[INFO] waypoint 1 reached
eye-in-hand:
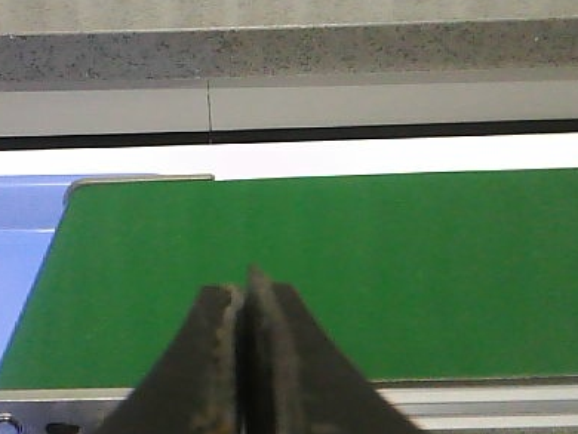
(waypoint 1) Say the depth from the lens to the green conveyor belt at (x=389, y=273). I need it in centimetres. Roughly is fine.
roughly 32 centimeters
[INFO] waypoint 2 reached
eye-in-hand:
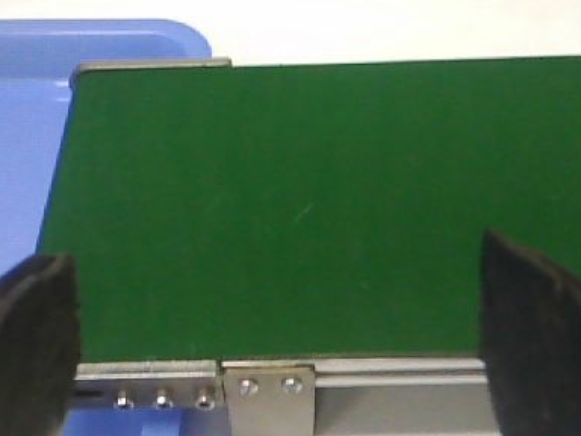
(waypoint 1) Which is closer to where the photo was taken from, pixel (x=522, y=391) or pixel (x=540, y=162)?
pixel (x=522, y=391)
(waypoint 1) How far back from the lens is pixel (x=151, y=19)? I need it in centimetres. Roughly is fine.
roughly 55 centimeters
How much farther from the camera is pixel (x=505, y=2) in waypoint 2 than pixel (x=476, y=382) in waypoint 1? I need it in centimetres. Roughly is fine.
21 centimeters
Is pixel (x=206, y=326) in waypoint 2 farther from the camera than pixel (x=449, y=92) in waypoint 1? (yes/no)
no
